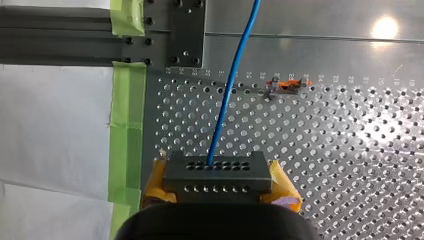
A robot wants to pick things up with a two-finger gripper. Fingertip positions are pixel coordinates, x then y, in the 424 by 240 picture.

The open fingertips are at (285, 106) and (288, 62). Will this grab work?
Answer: Yes

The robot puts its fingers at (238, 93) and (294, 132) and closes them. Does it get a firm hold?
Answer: No

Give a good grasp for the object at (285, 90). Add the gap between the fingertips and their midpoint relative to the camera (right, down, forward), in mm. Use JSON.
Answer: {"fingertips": [[284, 100], [285, 70]], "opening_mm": 29, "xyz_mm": [71, -42, 296]}

